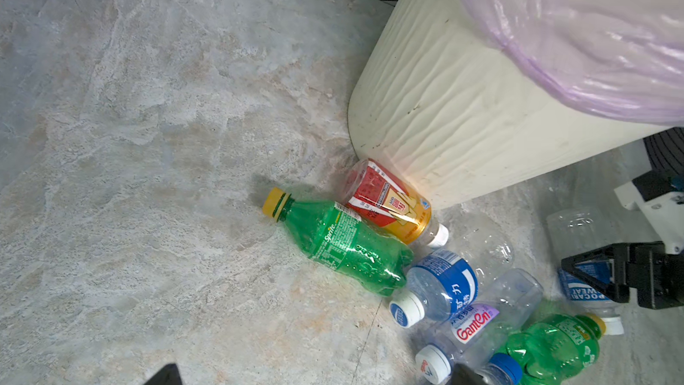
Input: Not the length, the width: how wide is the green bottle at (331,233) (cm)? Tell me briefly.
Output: It measures about 5.7 cm.
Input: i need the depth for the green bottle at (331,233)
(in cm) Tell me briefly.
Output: The camera is 28.0 cm from the green bottle at (331,233).
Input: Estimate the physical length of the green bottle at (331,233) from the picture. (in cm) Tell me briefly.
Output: Roughly 15.3 cm.
